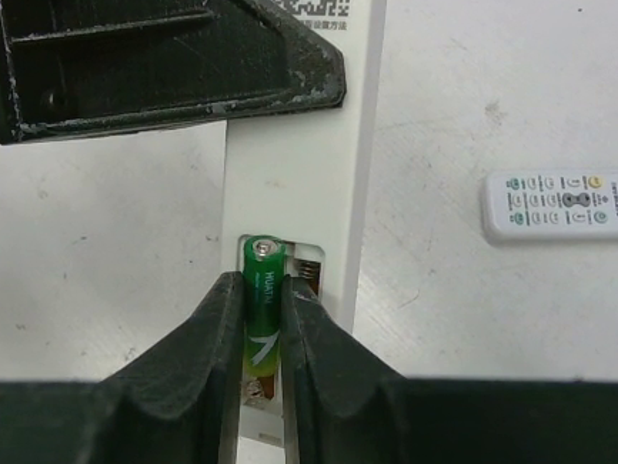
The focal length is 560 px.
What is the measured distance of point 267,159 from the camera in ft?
0.45

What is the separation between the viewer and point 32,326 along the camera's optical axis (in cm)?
40.4

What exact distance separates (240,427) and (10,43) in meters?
0.12

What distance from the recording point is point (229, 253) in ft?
0.48

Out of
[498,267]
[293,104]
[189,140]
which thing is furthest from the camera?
[189,140]

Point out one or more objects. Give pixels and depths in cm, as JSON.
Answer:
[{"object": "wider white remote", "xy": [584, 204], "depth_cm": 38.7}, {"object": "battery", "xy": [261, 271], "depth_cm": 14.0}]

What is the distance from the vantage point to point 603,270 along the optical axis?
39.7 centimetres

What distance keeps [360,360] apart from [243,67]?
0.242 feet

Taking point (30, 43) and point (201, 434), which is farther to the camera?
point (30, 43)

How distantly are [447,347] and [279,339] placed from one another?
0.26m

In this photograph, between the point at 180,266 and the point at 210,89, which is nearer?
the point at 210,89

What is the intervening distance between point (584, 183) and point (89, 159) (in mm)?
368

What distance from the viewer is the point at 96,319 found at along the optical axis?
403mm

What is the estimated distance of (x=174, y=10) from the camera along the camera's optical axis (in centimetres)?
13.0

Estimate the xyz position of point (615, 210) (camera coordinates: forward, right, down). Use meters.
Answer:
(0.386, 0.204, -0.014)

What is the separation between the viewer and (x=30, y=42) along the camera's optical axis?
0.428 ft

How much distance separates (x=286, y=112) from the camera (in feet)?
0.43

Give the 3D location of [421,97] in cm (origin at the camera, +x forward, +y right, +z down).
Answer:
(44.0, 8.7, -10.4)
